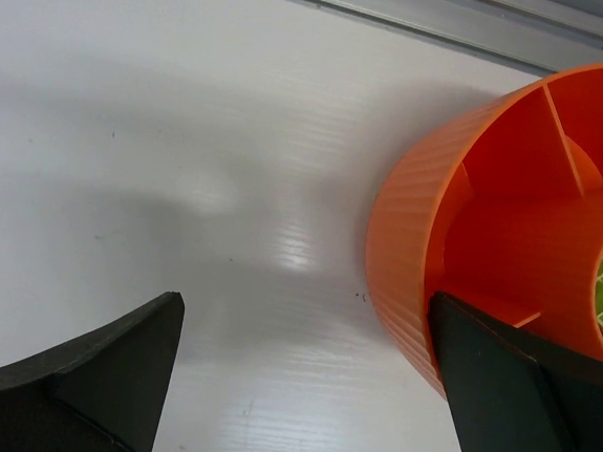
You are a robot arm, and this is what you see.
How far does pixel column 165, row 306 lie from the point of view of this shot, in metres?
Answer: The camera is separated from pixel column 165, row 306 by 0.130m.
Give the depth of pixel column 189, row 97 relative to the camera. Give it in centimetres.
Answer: Pixel column 189, row 97 has a depth from the camera of 21.2cm.
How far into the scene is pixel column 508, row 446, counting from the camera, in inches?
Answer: Pixel column 508, row 446 has a depth from the camera of 3.5in.
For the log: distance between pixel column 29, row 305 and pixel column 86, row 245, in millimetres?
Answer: The actual distance between pixel column 29, row 305 and pixel column 86, row 245 is close to 41mm.
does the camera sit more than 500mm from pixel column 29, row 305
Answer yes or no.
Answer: no
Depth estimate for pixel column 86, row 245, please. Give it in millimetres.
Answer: The camera sees pixel column 86, row 245 at a depth of 208mm.
